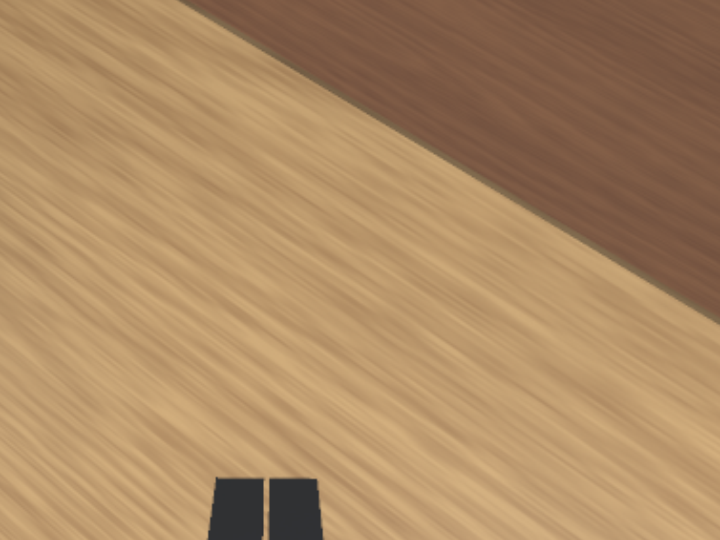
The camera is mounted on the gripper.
[request] Estimate the distance between the camera and the surface at (x=310, y=153). (Unit: mm)
[reply] 233 millimeters
[request] Estimate the distance between the camera and the surface at (x=570, y=182). (Unit: mm)
[reply] 869 millimeters
[request] Estimate the distance between the camera and the surface at (x=262, y=449). (Unit: mm)
[reply] 235 millimeters
[request] Estimate the distance between the camera and the surface at (x=581, y=187). (Unit: mm)
[reply] 867 millimeters
[request] Estimate the distance between the camera and the surface at (x=102, y=439). (Unit: mm)
[reply] 246 millimeters
[request] Estimate the distance between the camera and the surface at (x=680, y=451). (Unit: mm)
[reply] 213 millimeters
[request] Distance between the surface at (x=262, y=449) and the surface at (x=581, y=187) please
(Unit: mm)
[reply] 707 millimeters
